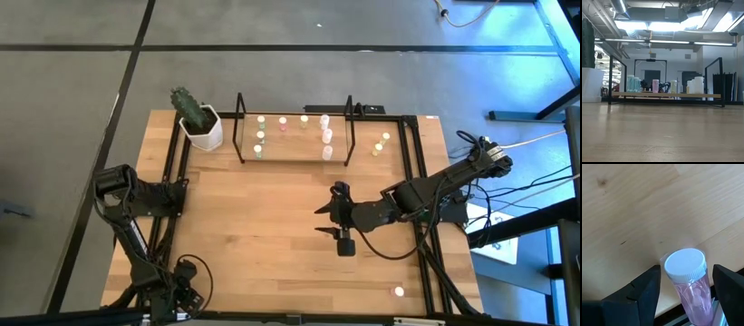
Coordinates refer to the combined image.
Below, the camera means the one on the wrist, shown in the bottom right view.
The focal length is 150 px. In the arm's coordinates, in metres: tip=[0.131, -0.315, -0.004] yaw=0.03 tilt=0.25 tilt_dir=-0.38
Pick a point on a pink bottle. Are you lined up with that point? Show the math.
Pink bottle: at (696, 296)
Going straight down, the gripper lands at: (684, 271)
Error right in the picture ≈ 0.007 m
Error up in the picture ≈ -0.016 m
Picture right, in the arm's axes = (cos(yaw), sin(yaw)) = (cos(0.03), sin(0.03)) = (1.000, 0.030)
Picture up, in the arm's axes = (-sin(yaw), cos(yaw)) = (-0.030, 1.000)
Move = error right · picture right + error up · picture up = 0.007 · (1.000, 0.030) + (-0.016) · (-0.030, 1.000) = (0.007, -0.016) m
Target = tip + move = (0.131, -0.315) + (0.007, -0.016) = (0.138, -0.331) m
Length of the move = √(0.007² + (-0.016)²) = 0.017 m
Lined up (within 0.02 m)? 0.017 < 0.02, so yes
